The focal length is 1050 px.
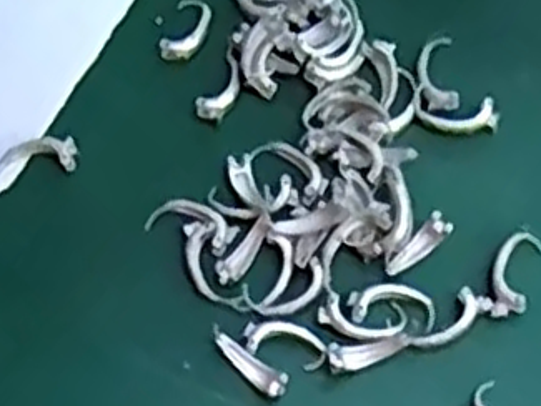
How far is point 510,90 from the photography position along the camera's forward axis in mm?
282

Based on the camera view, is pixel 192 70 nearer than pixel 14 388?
No

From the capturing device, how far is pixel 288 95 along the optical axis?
28.0 cm

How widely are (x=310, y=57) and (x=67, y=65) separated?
0.07 metres

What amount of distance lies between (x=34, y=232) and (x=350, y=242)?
0.266 feet

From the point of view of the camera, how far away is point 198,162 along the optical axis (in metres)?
0.27

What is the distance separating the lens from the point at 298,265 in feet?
0.85

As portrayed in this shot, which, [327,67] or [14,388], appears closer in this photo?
[14,388]

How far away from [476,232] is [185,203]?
7.3 cm

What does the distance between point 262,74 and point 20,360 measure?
96 mm

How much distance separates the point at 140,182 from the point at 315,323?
0.06 meters

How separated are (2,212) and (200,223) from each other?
2.10 inches

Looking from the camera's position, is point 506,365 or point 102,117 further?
point 102,117

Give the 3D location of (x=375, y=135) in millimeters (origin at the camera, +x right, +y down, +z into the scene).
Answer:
(27, -17, 274)

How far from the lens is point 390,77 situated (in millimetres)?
281

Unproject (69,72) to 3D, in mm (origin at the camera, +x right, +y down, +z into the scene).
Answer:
(-55, -36, 287)

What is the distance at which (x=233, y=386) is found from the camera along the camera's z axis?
252mm

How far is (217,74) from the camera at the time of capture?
0.926ft

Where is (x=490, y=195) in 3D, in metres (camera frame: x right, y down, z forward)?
(0.055, -0.002, 0.269)

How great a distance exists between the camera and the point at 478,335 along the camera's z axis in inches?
10.11

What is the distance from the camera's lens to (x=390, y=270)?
0.26 metres
